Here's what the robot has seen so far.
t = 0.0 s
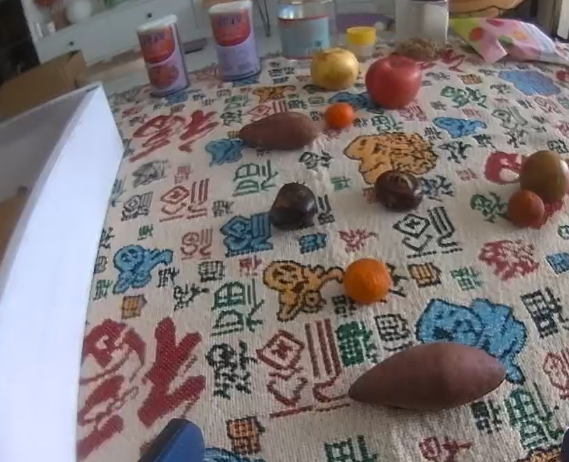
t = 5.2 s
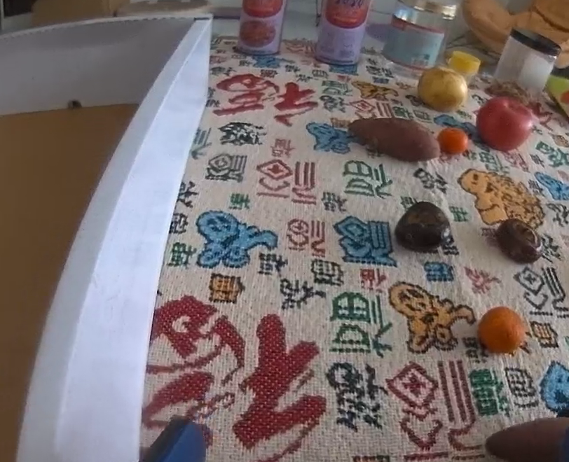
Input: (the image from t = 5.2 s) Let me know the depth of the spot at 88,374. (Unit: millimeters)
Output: 146 millimeters.
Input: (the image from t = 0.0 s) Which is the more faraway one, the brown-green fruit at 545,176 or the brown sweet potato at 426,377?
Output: The brown-green fruit lies farther out.
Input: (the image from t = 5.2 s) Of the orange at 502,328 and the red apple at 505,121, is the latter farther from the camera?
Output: Yes.
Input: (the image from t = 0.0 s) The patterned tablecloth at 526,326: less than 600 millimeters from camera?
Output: Yes.
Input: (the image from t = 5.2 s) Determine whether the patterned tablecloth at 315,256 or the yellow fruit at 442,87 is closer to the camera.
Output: the patterned tablecloth
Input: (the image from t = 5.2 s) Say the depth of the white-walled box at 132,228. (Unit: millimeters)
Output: The camera is 216 millimeters from the white-walled box at 132,228.
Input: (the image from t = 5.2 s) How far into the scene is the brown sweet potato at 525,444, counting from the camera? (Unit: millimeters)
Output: The camera is 184 millimeters from the brown sweet potato at 525,444.
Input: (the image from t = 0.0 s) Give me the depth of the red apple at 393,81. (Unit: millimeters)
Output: About 474 millimeters.
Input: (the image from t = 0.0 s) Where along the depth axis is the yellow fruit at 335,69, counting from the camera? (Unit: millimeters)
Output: The depth is 536 millimeters.
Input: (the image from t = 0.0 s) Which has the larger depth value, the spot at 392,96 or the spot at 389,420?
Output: I think the spot at 392,96.
